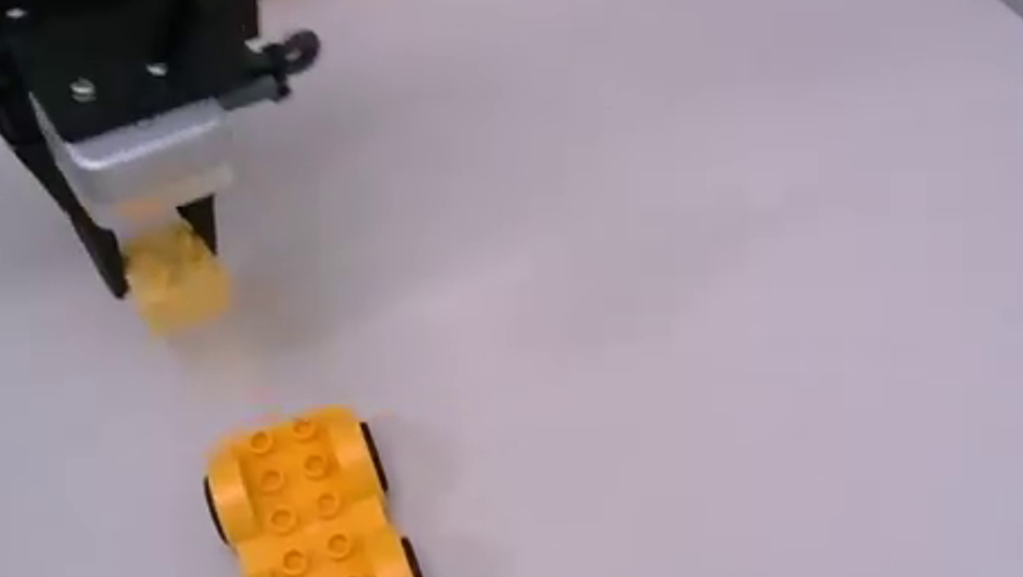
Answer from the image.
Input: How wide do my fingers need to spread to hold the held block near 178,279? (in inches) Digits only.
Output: 1.3
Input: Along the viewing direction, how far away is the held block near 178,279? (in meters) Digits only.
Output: 0.317
